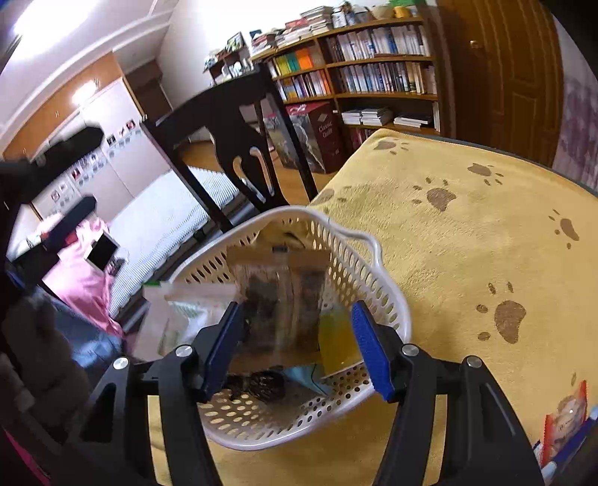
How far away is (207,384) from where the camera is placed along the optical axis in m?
0.062

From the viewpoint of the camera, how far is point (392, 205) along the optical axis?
26.5cm

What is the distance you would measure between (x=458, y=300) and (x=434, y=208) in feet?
0.394

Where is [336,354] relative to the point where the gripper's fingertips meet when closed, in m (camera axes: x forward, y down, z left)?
(0.014, 0.037, -0.026)

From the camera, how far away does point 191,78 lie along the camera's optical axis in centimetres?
277.8

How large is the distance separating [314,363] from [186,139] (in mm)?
582

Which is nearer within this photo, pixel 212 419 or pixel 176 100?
pixel 212 419

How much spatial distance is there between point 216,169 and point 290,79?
1.506 m

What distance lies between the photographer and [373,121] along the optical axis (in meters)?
1.413

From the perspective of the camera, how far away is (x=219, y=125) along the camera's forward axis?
542 millimetres

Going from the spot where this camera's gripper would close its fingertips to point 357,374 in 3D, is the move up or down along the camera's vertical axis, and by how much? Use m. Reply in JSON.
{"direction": "down", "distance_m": 0.049}

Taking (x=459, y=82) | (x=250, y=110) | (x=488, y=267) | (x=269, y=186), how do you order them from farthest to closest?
(x=250, y=110)
(x=459, y=82)
(x=269, y=186)
(x=488, y=267)

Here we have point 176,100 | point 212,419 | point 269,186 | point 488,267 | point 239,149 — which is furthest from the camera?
point 176,100

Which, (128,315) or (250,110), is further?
(250,110)

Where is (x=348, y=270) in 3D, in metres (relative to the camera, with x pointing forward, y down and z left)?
(0.179, 0.019, -0.040)

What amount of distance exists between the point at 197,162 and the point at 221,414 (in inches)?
150.16

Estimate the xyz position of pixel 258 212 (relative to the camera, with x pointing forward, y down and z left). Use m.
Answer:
(1.274, -0.189, 0.218)

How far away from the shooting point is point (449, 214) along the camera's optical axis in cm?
22.8

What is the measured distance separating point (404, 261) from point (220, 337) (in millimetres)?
192

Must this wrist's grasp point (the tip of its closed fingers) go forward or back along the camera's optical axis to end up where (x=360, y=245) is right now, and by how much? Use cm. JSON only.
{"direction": "forward", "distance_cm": 3.9}

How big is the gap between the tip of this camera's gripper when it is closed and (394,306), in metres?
0.061

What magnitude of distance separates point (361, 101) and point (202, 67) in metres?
2.582

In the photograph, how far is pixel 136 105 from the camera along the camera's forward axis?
7.834 feet

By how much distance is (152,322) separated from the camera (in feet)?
0.477

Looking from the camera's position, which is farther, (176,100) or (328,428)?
(176,100)

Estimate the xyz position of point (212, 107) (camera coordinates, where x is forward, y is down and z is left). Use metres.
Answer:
(0.509, -0.375, 0.228)

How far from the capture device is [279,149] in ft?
6.461
